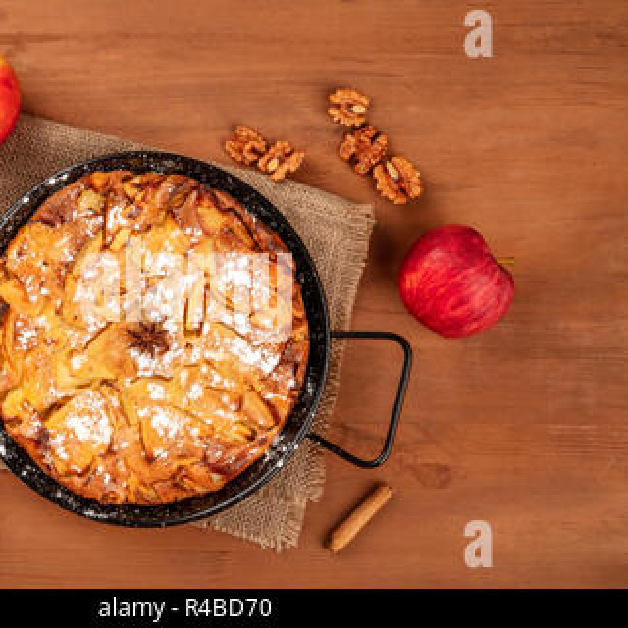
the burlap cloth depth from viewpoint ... 752 millimeters.
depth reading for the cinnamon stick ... 745 millimeters.
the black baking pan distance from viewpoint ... 699 millimeters.
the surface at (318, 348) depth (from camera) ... 698 millimeters.
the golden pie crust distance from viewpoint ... 676 millimeters.
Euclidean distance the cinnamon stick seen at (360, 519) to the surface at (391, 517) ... 27 millimeters.
